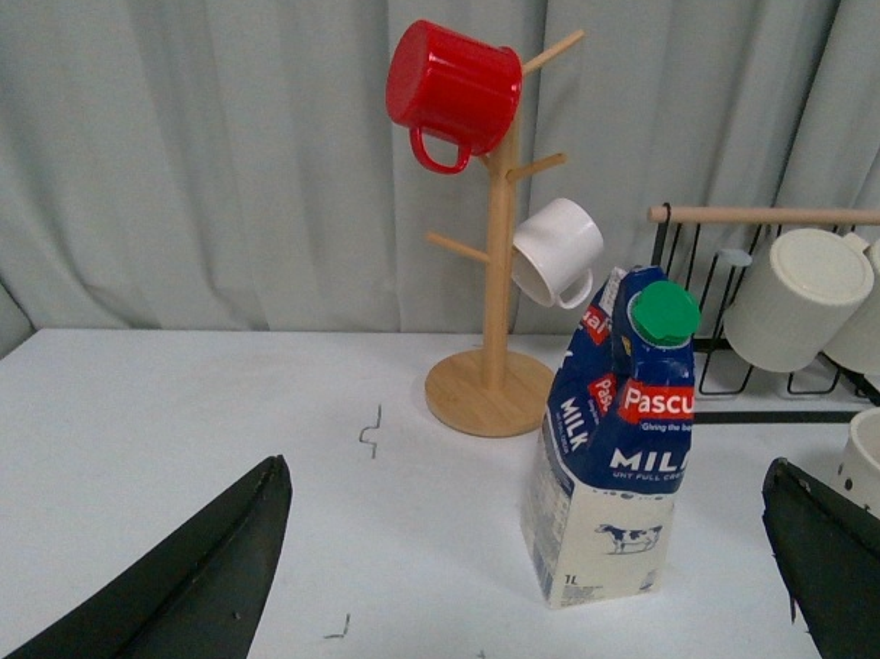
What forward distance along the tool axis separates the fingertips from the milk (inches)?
approx. 5.6 inches
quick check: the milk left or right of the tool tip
right
